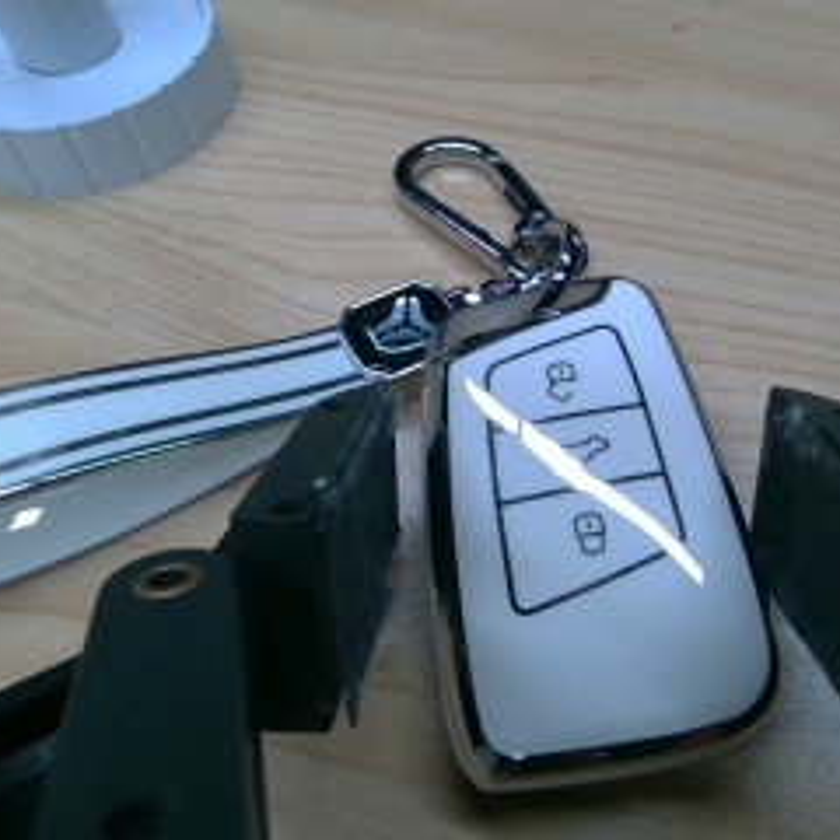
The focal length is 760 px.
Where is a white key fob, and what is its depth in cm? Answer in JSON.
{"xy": [603, 631], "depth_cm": 8.8}
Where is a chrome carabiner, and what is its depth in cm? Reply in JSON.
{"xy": [537, 264], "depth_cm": 13.5}
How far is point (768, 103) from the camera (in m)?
0.166
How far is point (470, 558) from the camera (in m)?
0.091
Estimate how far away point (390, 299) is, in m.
0.123
